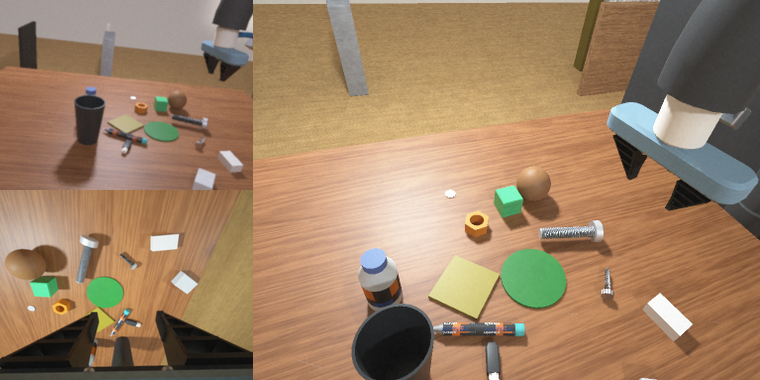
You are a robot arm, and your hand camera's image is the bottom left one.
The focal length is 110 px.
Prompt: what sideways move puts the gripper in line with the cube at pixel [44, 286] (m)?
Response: left 0.194

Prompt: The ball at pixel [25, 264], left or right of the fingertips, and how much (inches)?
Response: left 7.8

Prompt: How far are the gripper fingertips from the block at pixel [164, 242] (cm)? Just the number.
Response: 20.8

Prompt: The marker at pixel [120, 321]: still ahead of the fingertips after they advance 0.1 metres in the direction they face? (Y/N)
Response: Y

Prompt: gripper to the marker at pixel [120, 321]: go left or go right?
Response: left

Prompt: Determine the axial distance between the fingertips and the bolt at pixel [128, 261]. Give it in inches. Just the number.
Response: 7.4

